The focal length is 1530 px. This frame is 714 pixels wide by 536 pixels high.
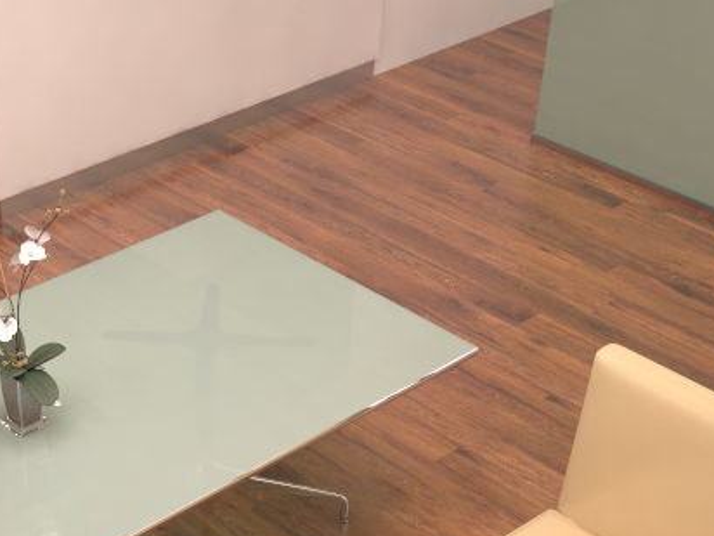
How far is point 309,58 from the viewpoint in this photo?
20.3 ft

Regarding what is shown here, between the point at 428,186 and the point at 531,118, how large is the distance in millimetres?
747

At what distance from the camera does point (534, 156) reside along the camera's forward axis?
19.6ft

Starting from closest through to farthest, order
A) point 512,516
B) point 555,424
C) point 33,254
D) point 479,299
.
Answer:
point 33,254 → point 512,516 → point 555,424 → point 479,299

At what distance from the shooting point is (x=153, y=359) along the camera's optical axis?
3624 millimetres

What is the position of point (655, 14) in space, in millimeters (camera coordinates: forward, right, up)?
(5556, 1007, 854)

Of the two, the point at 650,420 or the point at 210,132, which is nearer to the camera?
the point at 650,420

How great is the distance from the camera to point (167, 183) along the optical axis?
5648 mm

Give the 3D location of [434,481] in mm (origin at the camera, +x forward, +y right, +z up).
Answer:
(4205, 210, -582)

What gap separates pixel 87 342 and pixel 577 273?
6.85ft

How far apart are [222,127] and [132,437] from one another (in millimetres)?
2805

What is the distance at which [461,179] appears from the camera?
5788mm

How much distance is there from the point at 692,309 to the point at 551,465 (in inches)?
40.1

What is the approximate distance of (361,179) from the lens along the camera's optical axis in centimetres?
575

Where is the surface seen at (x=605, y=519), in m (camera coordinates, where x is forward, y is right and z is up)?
(3.40, 0.54, -0.55)

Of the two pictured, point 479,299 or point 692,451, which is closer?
point 692,451

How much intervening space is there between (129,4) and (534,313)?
1.76 metres

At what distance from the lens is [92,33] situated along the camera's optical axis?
5.30 meters

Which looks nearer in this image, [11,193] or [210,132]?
[11,193]

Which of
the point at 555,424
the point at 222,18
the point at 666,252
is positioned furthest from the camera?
the point at 222,18

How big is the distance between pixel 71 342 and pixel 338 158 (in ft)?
7.80

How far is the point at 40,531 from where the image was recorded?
10.0 feet

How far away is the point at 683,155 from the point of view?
223 inches
